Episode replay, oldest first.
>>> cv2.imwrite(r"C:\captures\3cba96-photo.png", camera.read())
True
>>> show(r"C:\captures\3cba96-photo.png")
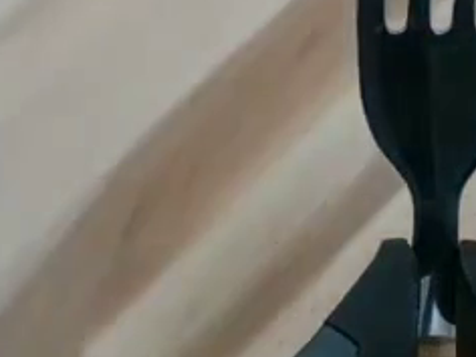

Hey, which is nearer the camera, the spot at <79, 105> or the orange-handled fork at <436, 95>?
The orange-handled fork at <436, 95>
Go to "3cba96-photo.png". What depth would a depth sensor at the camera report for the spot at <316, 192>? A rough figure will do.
Around 272 millimetres
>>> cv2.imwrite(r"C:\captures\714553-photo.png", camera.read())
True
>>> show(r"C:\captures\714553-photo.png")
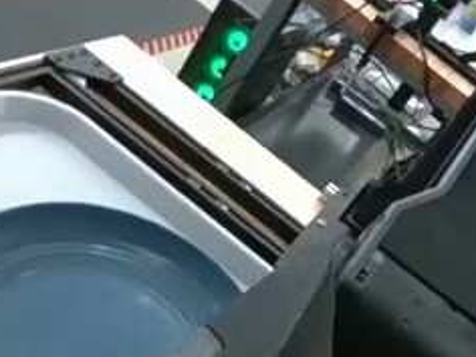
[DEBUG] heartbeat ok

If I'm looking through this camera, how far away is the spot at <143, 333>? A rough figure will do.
Around 535 millimetres
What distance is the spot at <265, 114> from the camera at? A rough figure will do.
Around 2430 millimetres
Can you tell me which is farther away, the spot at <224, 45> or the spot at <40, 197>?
The spot at <224, 45>
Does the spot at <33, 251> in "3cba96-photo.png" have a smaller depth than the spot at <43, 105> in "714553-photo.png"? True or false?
True
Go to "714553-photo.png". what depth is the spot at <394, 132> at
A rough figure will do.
Around 2461 millimetres
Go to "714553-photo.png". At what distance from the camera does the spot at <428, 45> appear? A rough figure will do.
Around 1607 millimetres
